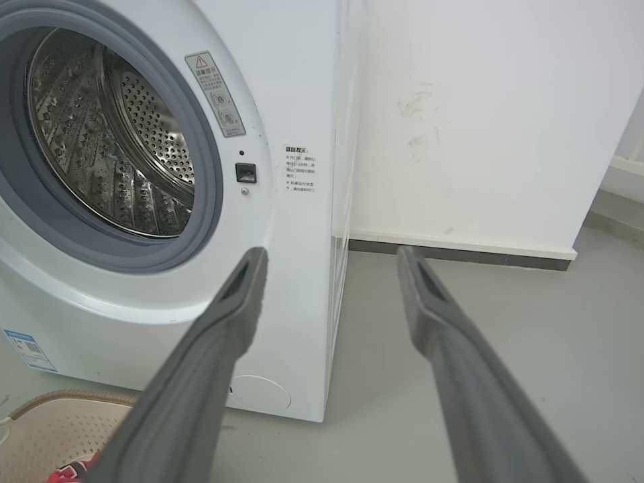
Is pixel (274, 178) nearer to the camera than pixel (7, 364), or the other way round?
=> pixel (274, 178)
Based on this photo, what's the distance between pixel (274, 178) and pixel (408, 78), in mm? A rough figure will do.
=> 610 millimetres
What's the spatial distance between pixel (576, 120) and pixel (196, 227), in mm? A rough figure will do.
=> 897 millimetres
